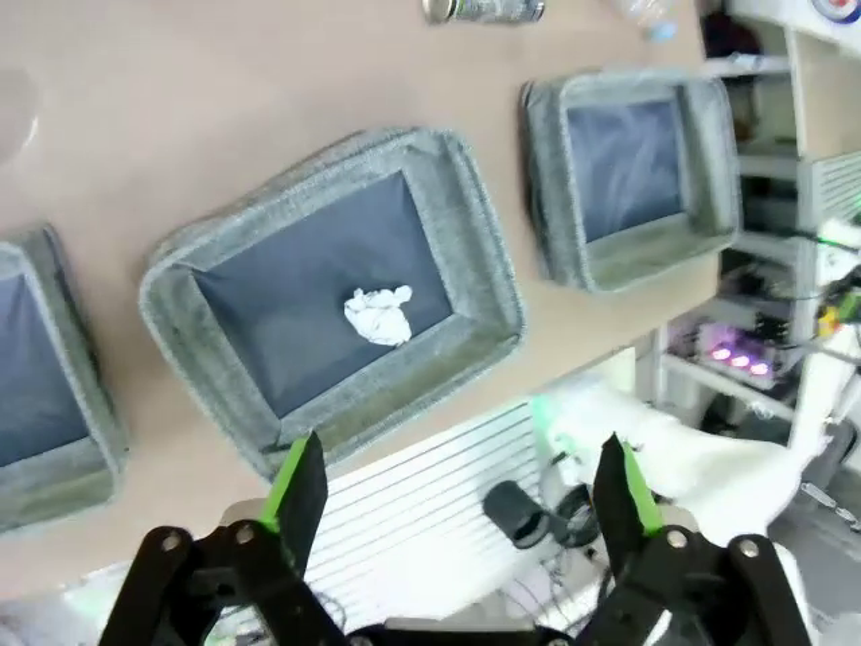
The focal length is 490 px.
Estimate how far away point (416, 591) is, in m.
0.765
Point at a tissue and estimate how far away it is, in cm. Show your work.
Position in the image: (378, 314)
Edges: (345, 316), (404, 316)
Size in the image = 404 - 345 = 59 px
Real size: about 5.6 cm
Distance from the camera = focal length * real size / size in the image = 490 * 5.6 / 59 = 46.5 cm
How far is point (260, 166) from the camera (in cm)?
40.5
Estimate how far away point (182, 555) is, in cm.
9.1
